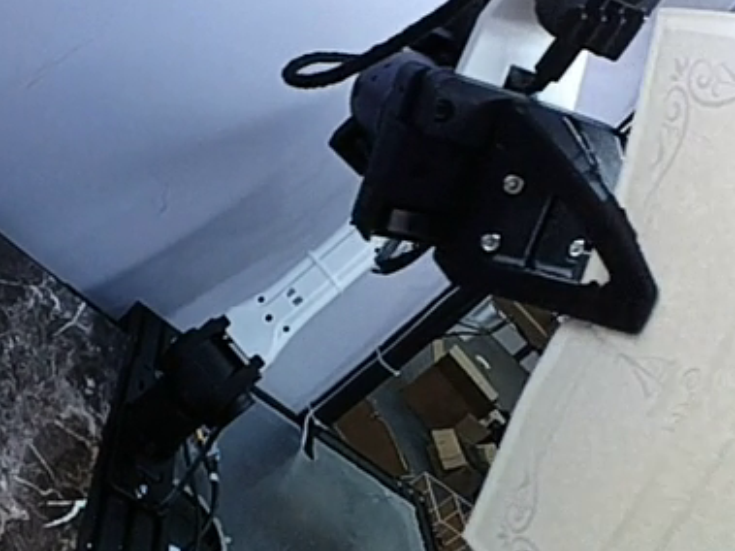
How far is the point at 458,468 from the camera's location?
3504 mm

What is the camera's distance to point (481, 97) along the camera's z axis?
0.686 feet

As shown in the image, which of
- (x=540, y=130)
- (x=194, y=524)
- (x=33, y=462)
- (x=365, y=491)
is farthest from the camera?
(x=365, y=491)

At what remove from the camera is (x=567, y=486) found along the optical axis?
176 mm

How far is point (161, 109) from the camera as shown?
69.4 cm

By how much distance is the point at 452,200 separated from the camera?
0.755 ft

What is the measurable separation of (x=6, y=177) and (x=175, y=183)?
20.6 centimetres

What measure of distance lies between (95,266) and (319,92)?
343 millimetres

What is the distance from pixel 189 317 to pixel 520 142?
682mm

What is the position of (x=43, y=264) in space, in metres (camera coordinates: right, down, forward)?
(-0.396, -0.011, 0.750)

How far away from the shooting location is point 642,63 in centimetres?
76.0

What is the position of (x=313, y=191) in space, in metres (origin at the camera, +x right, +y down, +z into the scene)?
(-0.063, -0.098, 0.770)

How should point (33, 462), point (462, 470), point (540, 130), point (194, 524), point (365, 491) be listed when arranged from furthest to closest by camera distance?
point (462, 470), point (365, 491), point (194, 524), point (33, 462), point (540, 130)

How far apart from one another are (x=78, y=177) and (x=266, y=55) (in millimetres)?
260

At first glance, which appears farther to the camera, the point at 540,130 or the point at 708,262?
the point at 540,130

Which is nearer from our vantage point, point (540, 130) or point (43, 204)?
point (540, 130)

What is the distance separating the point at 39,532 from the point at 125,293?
398mm

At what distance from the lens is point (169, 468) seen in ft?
1.985

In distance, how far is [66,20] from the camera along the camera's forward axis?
2.061ft

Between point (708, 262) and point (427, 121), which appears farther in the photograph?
point (427, 121)

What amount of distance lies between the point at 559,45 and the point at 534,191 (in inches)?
2.05

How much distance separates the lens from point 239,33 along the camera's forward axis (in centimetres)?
67.2

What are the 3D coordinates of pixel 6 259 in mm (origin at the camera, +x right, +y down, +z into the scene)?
(-380, -15, 633)
